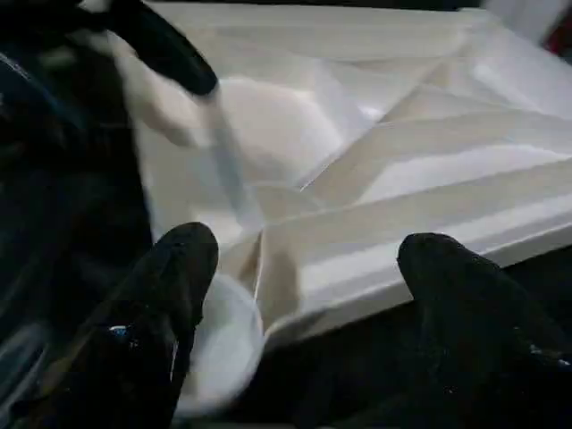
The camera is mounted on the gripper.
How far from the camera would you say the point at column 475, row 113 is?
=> Roughly 294 mm.
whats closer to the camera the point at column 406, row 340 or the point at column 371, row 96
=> The point at column 406, row 340.
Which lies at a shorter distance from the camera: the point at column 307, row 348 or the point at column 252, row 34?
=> The point at column 307, row 348.
